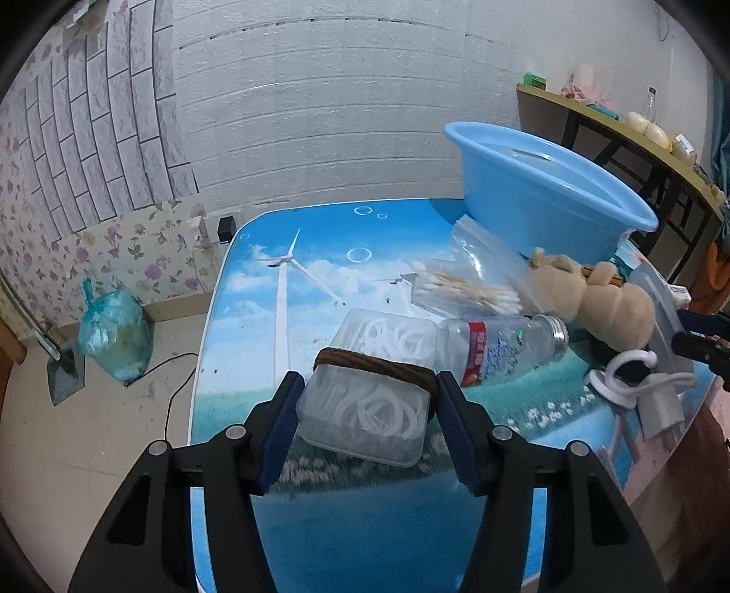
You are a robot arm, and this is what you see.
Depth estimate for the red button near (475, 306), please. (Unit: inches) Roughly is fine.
not in the image
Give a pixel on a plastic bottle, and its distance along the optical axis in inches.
(497, 351), 5 in
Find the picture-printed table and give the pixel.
(320, 283)
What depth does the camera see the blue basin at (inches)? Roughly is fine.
approx. 7 in
